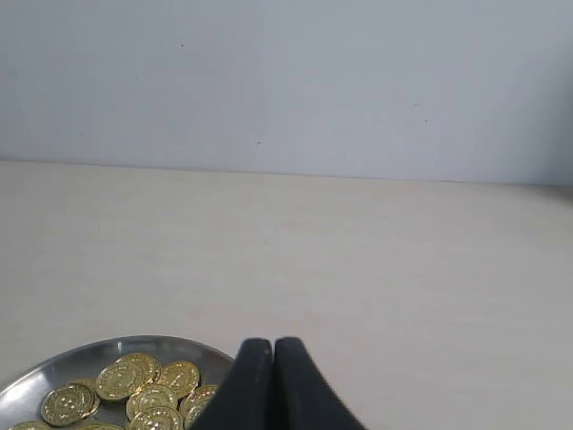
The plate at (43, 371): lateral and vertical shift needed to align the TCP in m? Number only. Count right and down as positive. [-0.159, 0.155]
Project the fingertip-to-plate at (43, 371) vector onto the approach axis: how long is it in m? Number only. 0.220
